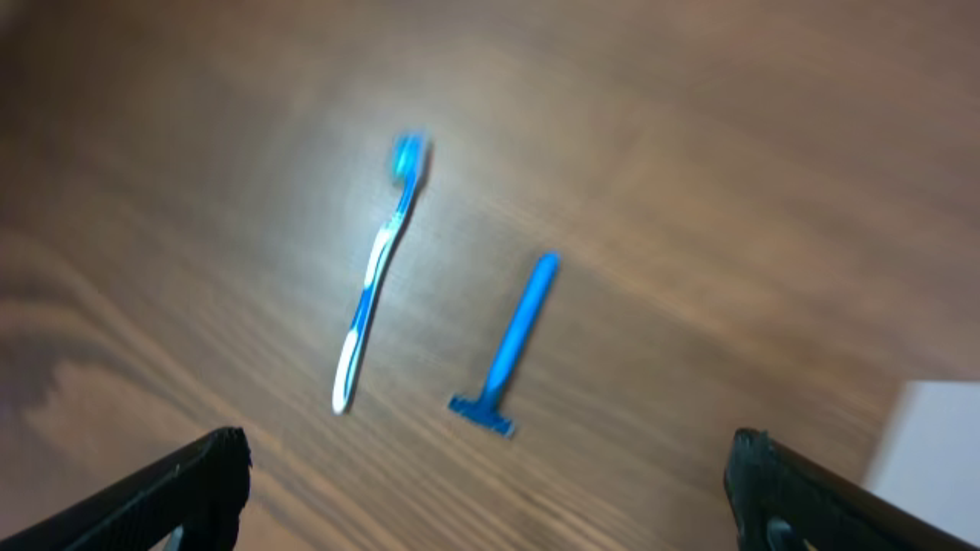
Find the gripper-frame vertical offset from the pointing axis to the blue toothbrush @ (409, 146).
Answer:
0.4 centimeters up
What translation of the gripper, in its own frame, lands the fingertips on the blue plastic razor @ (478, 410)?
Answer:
0.7 centimeters left / 13.1 centimeters down / 16.2 centimeters forward
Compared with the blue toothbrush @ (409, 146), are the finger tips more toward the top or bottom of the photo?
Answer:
Bottom
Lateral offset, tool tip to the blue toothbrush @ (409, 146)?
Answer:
5.4 centimeters left
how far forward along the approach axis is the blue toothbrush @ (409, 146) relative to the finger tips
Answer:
Around 26.8 centimeters
